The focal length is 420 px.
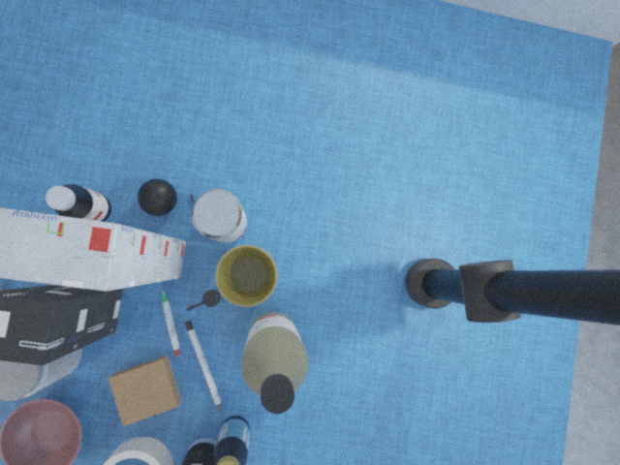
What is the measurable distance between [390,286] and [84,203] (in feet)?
1.538

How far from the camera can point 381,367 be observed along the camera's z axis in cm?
68.0

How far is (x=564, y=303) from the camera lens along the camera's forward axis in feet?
1.242

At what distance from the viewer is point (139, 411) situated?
0.611 meters

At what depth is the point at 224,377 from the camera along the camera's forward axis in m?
0.655

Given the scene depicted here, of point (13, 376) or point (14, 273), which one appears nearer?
point (14, 273)

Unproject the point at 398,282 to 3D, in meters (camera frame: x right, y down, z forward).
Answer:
(0.145, 0.082, 0.693)

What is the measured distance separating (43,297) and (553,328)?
2.461 feet

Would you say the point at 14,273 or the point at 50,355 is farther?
the point at 50,355

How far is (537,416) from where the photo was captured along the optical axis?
2.297 ft

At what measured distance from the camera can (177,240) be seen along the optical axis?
1.974 ft

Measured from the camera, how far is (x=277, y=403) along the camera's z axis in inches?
14.46

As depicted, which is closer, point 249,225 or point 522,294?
point 522,294

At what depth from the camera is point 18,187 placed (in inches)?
25.36

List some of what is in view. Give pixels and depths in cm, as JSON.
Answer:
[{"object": "bowl", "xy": [41, 434], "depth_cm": 61.9}, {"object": "bottle", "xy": [274, 361], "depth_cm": 42.8}, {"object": "box", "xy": [84, 252], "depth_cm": 35.5}, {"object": "cup", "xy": [246, 275], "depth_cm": 66.5}]

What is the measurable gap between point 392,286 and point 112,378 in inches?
17.50

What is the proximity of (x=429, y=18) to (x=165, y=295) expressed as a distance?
638 millimetres

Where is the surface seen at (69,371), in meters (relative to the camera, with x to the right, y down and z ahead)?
(-0.345, 0.199, 0.606)
